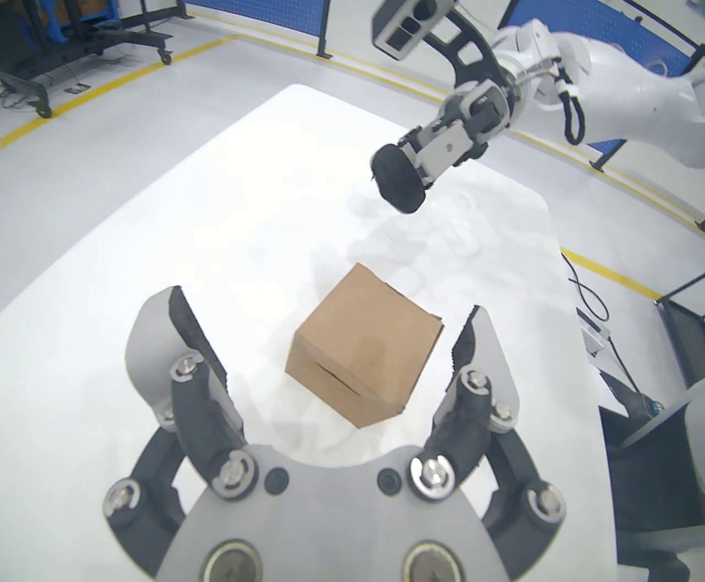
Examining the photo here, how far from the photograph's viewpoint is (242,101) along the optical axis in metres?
1.693

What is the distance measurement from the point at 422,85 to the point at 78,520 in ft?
10.723

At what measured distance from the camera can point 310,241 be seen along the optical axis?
32.0 cm

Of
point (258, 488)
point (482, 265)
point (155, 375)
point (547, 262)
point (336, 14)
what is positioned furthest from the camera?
point (336, 14)

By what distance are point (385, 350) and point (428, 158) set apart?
5.36 inches

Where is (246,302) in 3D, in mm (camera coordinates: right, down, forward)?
(-89, 7, 257)

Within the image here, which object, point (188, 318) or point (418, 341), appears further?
point (418, 341)

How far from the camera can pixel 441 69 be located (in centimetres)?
228.1

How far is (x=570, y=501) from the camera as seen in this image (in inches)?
8.94

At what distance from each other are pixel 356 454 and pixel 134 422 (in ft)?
0.551

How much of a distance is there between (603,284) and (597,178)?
1.521m

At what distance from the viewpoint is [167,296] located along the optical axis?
0.095 m

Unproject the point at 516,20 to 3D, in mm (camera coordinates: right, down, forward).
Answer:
(1409, -2157, 1838)

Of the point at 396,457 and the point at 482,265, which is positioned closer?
the point at 396,457

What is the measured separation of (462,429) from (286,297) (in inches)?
8.77

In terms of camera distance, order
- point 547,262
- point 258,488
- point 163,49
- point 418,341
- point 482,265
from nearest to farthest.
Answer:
point 258,488 < point 418,341 < point 482,265 < point 547,262 < point 163,49

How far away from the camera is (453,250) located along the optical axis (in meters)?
0.381

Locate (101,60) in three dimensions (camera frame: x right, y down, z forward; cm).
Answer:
(-169.3, -168.6, 167.2)

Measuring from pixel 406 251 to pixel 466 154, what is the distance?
0.156 metres

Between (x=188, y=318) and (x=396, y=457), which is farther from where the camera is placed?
(x=188, y=318)

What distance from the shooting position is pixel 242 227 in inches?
12.00

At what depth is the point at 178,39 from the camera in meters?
2.090

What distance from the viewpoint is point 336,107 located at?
0.525m
